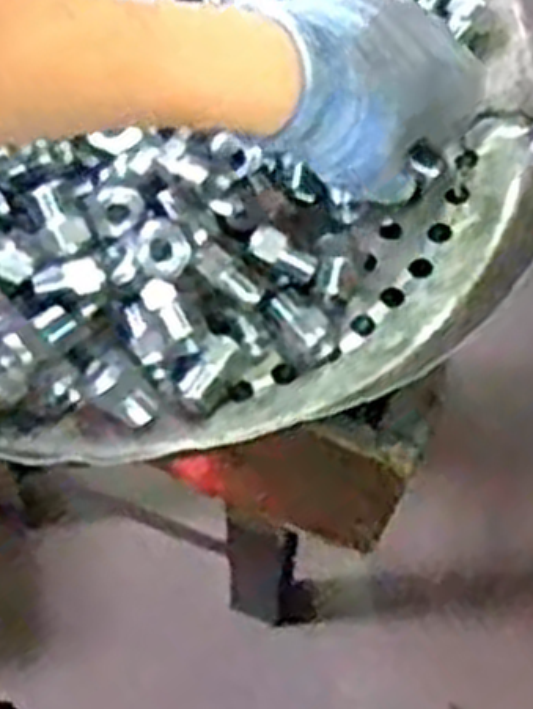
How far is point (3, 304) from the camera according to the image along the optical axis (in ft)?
1.646

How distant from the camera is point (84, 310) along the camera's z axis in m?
0.518

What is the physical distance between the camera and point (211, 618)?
1.032 meters

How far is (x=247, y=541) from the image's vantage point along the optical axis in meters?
1.041

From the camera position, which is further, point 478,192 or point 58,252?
point 478,192

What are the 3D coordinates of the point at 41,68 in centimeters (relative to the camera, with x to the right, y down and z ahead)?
(-7.0, -8.9, 38.3)

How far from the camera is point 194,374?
505 mm

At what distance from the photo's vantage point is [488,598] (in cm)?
103.3

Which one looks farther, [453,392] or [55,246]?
[453,392]

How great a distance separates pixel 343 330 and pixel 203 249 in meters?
0.072

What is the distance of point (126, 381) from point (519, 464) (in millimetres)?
659

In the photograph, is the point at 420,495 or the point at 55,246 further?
the point at 420,495

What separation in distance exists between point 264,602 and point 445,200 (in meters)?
0.553

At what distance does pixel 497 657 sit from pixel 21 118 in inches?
29.41

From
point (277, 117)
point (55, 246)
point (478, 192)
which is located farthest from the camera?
point (478, 192)

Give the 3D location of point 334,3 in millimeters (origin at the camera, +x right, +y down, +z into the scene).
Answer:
(27, -139, 490)

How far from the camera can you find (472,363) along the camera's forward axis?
1090 mm

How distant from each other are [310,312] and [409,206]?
0.084m

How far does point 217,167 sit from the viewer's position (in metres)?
0.527

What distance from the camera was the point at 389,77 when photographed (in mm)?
471

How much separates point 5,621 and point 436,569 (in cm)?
35.9

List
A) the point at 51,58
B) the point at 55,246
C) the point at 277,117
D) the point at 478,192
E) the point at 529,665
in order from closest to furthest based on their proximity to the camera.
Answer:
the point at 51,58 < the point at 277,117 < the point at 55,246 < the point at 478,192 < the point at 529,665

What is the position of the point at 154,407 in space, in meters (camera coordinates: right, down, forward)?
(-0.045, 0.021, 0.504)
